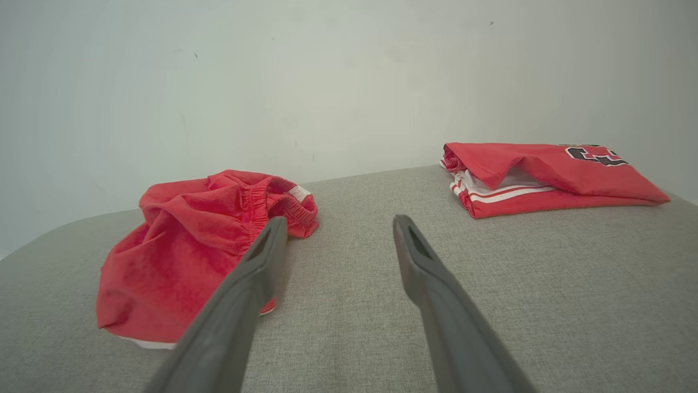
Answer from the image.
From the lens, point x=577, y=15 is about 0.469 m away.
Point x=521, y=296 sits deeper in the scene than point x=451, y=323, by 0.133 m.
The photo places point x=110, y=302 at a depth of 0.179 m.
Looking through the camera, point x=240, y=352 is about 0.066 m away.
